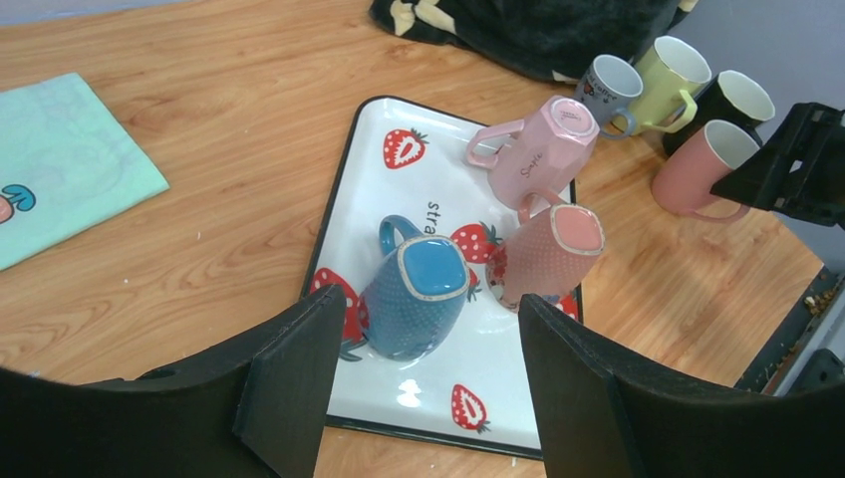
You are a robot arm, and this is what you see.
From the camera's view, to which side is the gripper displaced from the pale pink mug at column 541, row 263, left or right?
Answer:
left
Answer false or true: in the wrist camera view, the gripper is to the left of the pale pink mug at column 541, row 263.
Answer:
true
